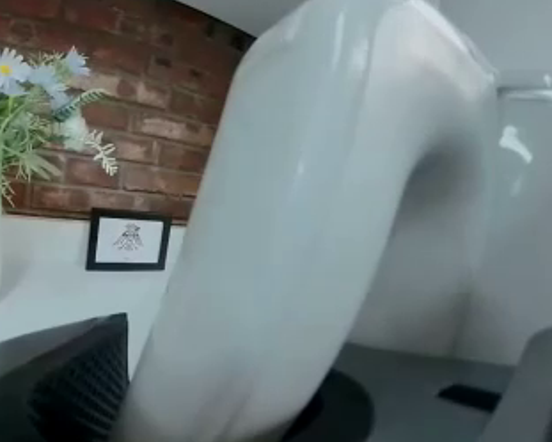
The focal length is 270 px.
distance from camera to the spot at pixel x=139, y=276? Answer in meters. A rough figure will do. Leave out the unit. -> 0.45
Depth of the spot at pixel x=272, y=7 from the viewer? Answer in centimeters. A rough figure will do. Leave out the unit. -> 38
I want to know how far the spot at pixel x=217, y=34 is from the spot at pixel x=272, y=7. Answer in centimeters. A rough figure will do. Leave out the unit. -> 19
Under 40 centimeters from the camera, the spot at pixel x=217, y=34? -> No.
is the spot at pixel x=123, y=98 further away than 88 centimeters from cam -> No.
